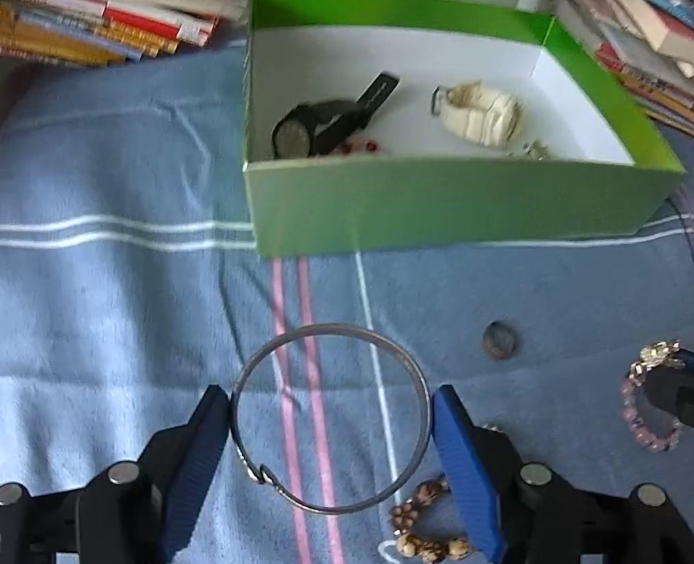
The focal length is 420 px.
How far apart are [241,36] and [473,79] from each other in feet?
0.725

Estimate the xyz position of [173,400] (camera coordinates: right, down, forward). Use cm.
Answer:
(-8.3, 5.7, 18.3)

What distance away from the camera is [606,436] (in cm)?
19.0

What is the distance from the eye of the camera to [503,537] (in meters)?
0.063

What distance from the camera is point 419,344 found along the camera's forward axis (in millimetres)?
211

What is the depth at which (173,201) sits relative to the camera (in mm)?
244

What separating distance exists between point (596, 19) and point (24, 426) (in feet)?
1.769

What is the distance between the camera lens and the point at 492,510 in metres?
0.069

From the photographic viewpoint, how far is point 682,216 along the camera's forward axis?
27.9cm

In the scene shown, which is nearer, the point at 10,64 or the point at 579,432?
the point at 579,432

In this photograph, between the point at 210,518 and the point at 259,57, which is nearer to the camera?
the point at 210,518

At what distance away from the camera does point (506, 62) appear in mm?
339

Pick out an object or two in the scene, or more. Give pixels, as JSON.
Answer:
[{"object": "thin silver metal bangle", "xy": [329, 333]}]

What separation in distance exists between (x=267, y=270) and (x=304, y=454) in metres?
0.099

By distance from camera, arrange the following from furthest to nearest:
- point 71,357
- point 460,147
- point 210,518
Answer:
point 460,147
point 71,357
point 210,518

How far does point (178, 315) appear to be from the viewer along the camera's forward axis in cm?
20.6

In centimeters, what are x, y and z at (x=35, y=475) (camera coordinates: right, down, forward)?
(-15.7, 9.9, 15.2)

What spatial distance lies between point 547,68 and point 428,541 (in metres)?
0.394
